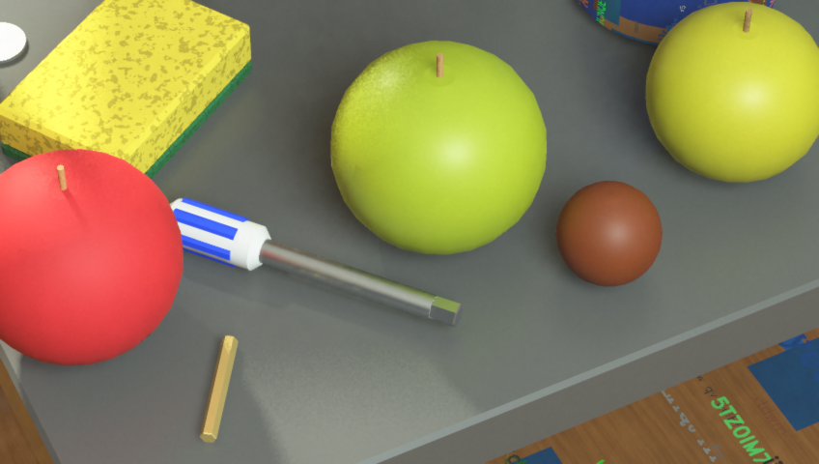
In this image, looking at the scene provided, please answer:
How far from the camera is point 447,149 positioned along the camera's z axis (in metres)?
0.885

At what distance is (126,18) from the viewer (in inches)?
38.95

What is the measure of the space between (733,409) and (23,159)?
910 millimetres

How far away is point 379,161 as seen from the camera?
0.892 metres

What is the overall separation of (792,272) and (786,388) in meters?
0.870

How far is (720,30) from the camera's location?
3.050 feet

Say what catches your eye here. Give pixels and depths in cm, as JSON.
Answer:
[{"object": "screwdriver", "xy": [258, 248], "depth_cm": 92.2}, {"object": "ball", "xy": [608, 233], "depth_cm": 90.0}]

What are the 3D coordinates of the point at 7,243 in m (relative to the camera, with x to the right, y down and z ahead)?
(-0.140, 0.004, 0.855)

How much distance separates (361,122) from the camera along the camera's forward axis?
89.8cm

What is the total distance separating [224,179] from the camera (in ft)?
3.168

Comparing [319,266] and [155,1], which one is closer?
[319,266]

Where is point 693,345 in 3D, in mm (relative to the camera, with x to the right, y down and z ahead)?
(107, 43, 919)

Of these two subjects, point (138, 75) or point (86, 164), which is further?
point (138, 75)

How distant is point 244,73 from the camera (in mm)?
1001

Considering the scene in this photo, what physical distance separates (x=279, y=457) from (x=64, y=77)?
19.1 centimetres

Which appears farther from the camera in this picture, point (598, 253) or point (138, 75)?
point (138, 75)

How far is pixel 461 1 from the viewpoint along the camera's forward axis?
103.6 centimetres

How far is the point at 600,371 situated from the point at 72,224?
0.201m
